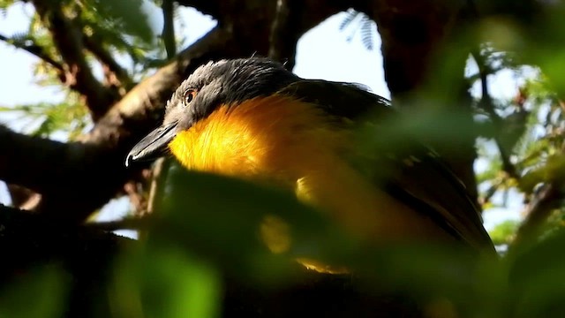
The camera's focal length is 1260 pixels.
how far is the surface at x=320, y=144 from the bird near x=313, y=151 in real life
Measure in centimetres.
0.5 cm
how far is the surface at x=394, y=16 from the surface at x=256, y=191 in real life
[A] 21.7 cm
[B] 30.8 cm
B
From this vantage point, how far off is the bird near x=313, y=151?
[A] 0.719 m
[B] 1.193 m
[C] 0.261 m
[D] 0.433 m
D
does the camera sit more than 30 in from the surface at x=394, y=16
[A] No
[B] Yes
A
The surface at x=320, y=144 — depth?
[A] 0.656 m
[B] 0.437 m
B
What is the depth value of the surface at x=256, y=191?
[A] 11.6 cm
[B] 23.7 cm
B
